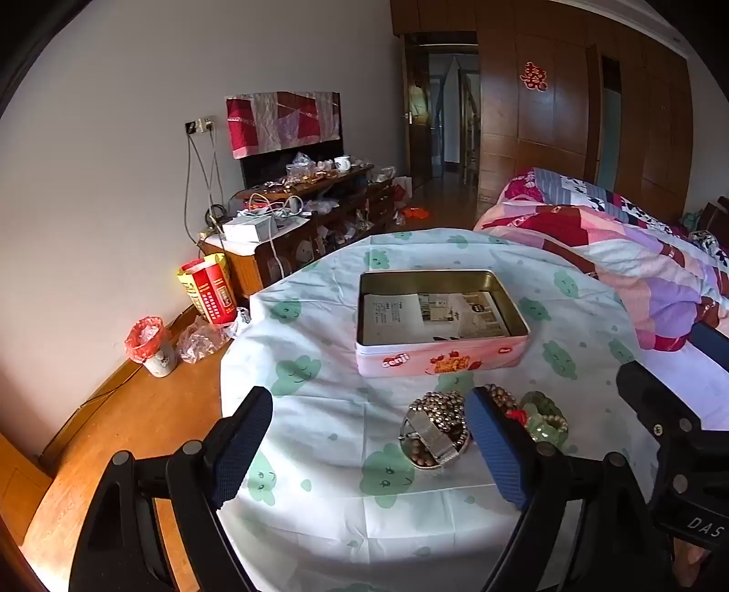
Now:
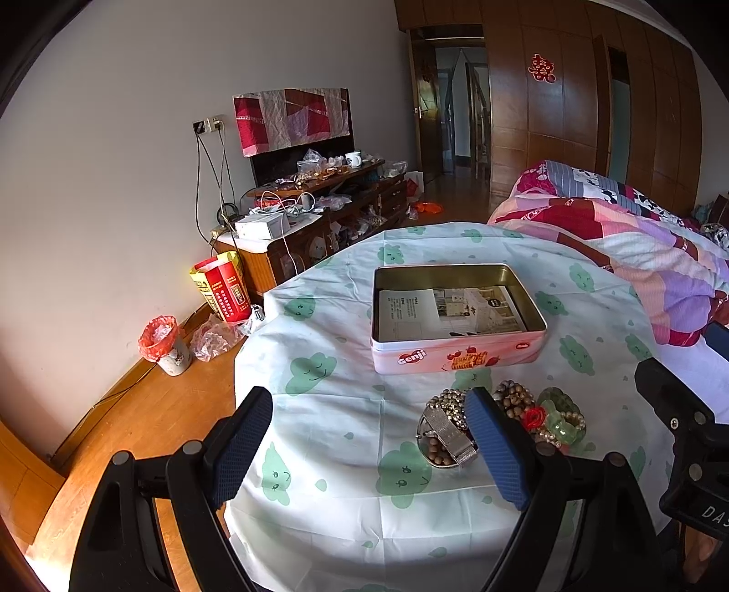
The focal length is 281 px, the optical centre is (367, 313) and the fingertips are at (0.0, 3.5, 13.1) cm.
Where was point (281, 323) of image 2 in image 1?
[267, 326]
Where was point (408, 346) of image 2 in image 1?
[392, 350]
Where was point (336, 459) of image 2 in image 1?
[321, 459]
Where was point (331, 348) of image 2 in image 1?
[316, 351]
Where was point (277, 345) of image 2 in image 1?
[263, 347]
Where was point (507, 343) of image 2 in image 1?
[489, 347]
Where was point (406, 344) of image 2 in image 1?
[390, 347]
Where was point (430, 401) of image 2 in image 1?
[413, 403]
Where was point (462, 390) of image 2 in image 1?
[445, 393]
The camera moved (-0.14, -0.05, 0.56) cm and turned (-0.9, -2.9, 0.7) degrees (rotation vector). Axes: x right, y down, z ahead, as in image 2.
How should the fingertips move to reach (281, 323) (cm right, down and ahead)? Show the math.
Same point in image 1: (267, 326)
Lens distortion: small
With the camera's turn undone = (267, 326) rotated by (0.9, 2.9, -0.7) degrees = (283, 323)
Shift in x = 283 − 281 = 2 px, too small to triangulate
Estimated depth ≈ 36.3 cm
Right of the camera ≈ -11.5 cm
Down from the camera ≈ 1.3 cm
Offset = (right, down, depth) − fingertips = (-11.5, 1.3, 36.3) − (0.0, 3.5, 13.1) = (-11.5, -2.2, 23.2) cm
Between the fingers? no
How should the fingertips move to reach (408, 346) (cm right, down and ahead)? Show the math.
Same point in image 1: (392, 350)
Lens distortion: small
With the camera's turn undone = (392, 350) rotated by (0.9, 2.9, -0.7) degrees = (407, 345)
Shift in x = 407 − 408 = -1 px, too small to triangulate
Estimated depth ≈ 27.7 cm
Right of the camera ≈ 4.2 cm
Down from the camera ≈ 3.3 cm
Offset = (right, down, depth) − fingertips = (4.2, 3.3, 27.7) − (0.0, 3.5, 13.1) = (4.2, -0.2, 14.6) cm
Between the fingers? no
